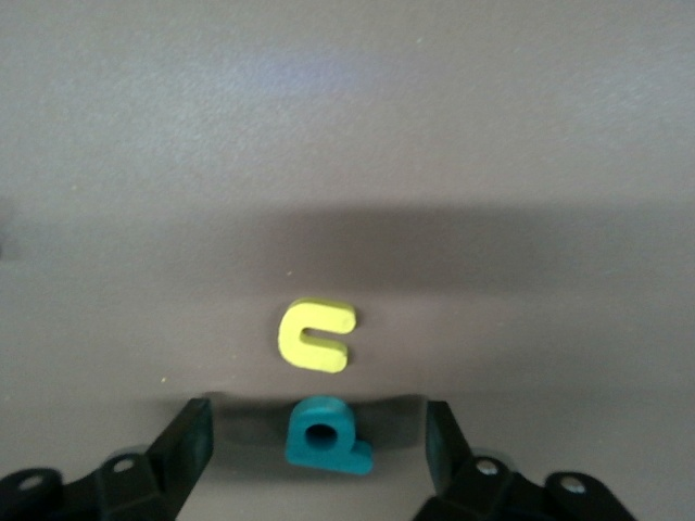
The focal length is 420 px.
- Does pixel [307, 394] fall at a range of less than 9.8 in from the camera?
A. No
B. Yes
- B. Yes
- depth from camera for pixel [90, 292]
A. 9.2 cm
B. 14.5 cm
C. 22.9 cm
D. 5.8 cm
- B. 14.5 cm
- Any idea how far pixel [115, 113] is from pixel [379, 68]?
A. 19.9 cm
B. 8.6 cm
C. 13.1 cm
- B. 8.6 cm
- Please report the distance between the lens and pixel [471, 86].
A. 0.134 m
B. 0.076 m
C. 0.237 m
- A. 0.134 m
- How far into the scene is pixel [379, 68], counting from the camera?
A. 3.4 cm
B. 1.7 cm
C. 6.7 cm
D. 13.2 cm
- D. 13.2 cm
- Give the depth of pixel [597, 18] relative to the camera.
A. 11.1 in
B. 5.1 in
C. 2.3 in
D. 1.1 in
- B. 5.1 in
